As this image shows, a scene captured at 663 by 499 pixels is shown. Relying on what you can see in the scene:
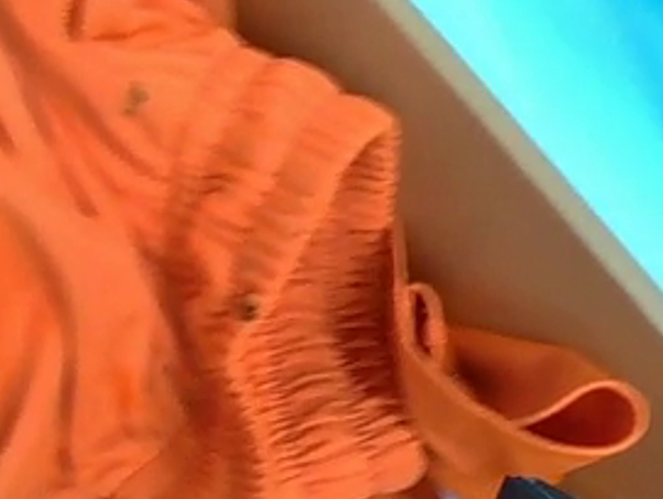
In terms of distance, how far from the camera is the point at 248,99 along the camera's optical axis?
0.776 ft

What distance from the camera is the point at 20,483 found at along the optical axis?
0.705 ft

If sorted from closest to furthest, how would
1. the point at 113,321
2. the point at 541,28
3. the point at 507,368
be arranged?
the point at 113,321, the point at 507,368, the point at 541,28

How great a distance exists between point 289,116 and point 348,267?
58mm

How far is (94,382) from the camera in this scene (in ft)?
0.732

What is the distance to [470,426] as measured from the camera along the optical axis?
23.6 centimetres

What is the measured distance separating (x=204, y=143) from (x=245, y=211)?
20mm

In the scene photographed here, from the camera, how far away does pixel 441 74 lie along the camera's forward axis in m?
0.230

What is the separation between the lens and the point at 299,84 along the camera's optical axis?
0.240 metres

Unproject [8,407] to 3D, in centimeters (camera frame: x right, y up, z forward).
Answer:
(-7.6, -3.7, 21.5)

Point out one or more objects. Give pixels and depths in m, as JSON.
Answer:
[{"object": "orange shorts", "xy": [116, 348], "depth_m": 0.225}]

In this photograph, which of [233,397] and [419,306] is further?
[419,306]

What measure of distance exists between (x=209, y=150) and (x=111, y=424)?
0.236 feet

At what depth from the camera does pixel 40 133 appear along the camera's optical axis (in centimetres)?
22.4

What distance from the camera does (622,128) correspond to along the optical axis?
0.440 metres

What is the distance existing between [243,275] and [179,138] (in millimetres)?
37

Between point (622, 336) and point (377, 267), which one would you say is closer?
point (622, 336)

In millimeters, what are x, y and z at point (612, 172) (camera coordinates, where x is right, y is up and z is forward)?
(120, 32, 432)
